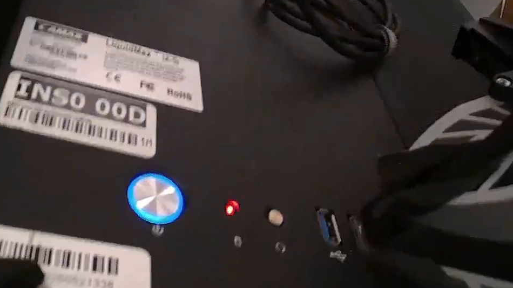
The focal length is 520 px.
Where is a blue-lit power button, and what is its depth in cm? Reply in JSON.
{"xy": [155, 198], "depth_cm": 15.8}
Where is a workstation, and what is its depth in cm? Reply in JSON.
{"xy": [208, 212], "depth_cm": 16.1}
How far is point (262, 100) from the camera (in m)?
0.217
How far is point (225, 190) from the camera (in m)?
0.171
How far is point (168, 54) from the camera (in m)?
0.214
